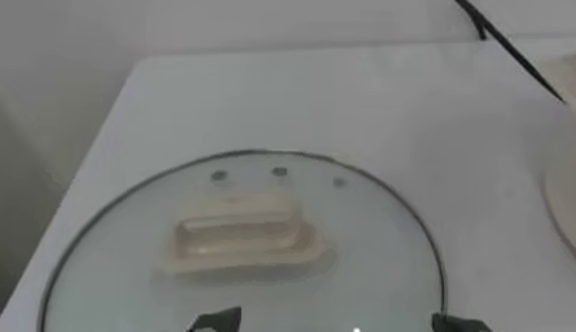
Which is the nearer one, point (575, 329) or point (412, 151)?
point (575, 329)

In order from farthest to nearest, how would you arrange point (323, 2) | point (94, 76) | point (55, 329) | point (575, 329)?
point (94, 76), point (323, 2), point (55, 329), point (575, 329)

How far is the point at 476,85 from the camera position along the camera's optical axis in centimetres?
54.0

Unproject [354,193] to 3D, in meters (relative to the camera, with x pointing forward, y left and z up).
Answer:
(0.401, -0.057, -0.024)

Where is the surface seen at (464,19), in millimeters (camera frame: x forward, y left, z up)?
(619, -231, 190)

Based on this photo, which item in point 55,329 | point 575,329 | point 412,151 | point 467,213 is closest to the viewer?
point 575,329

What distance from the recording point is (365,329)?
0.297 metres

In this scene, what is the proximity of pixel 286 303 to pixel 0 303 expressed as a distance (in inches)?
32.91

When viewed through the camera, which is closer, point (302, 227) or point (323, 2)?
point (302, 227)

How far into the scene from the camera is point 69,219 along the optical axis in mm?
405

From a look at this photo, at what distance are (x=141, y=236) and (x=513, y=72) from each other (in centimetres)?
45.8

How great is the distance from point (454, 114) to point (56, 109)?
52.9 cm

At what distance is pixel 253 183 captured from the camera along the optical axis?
41.0 cm

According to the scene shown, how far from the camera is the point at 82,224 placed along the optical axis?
1.303ft

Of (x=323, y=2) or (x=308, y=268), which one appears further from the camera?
(x=323, y=2)

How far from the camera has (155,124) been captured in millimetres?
512

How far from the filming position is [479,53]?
0.601 metres

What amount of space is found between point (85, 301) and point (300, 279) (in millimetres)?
152

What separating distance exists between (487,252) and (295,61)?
35.6 centimetres

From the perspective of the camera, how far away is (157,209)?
39.6 cm

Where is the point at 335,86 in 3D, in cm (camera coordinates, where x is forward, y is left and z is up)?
(55.3, -5.5, 9.0)

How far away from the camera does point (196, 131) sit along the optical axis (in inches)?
19.52

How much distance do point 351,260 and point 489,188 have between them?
0.151 meters
